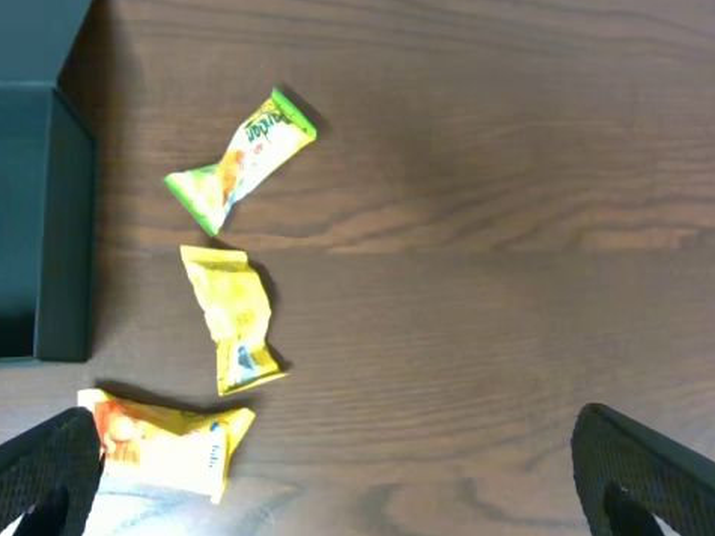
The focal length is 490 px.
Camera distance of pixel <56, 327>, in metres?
0.300 metres

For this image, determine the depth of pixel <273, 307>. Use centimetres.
38.3 centimetres

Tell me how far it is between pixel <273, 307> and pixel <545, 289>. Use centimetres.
23.1 centimetres

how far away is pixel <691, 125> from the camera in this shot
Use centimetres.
48.7 centimetres

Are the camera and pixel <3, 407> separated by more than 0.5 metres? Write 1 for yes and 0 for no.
0

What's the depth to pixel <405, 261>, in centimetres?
41.0 centimetres

